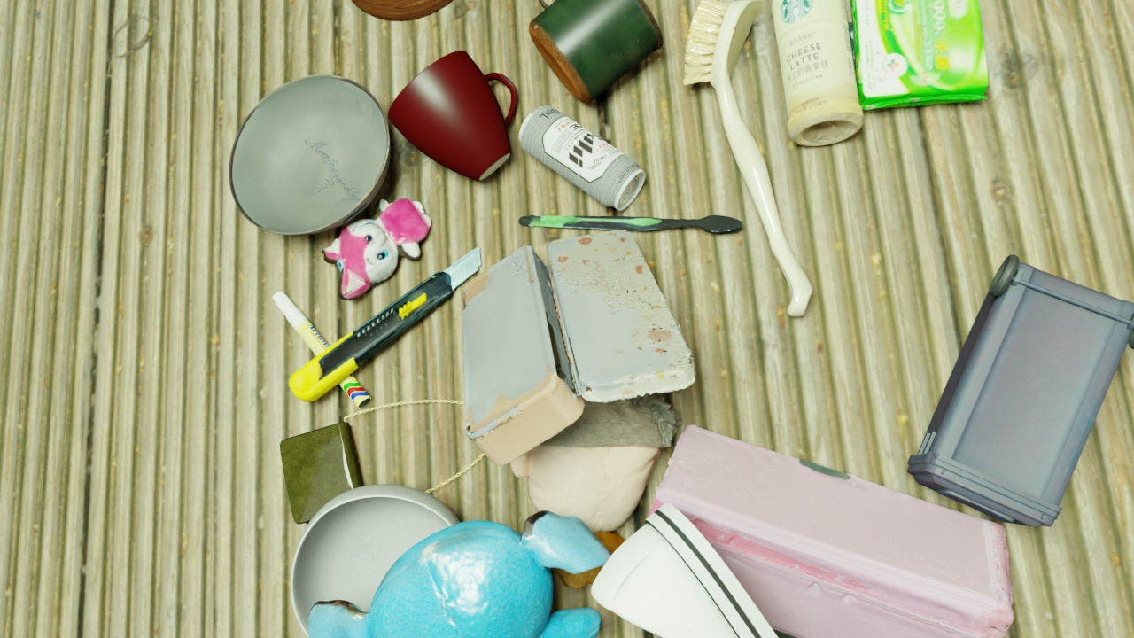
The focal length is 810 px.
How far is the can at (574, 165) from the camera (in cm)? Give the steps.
Endpoints: (523, 119), (637, 196)
Physical size ~ 11.4 cm
Size in the image = sqrt((637 - 523)**2 + (196 - 119)**2) = 138 px
Depth = focal length * physical size / size in the image = 810 * 11.4 / 138 = 66.9 cm
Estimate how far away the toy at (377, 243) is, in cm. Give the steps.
Endpoints: (340, 281), (431, 219)
Physical size ~ 9.5 cm
Size in the image = sqrt((431 - 340)**2 + (281 - 219)**2) = 110 px
Depth = focal length * physical size / size in the image = 810 * 9.5 / 110 = 70.0 cm
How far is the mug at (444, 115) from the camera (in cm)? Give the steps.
Endpoints: (406, 84), (510, 154)
Physical size ~ 10.7 cm
Size in the image = sqrt((510 - 406)**2 + (154 - 84)**2) = 125 px
Depth = focal length * physical size / size in the image = 810 * 10.7 / 125 = 69.3 cm
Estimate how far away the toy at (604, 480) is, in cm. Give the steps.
Endpoints: (660, 394), (588, 527)
Physical size ~ 11.4 cm
Size in the image = sqrt((660 - 588)**2 + (527 - 394)**2) = 151 px
Depth = focal length * physical size / size in the image = 810 * 11.4 / 151 = 61.2 cm
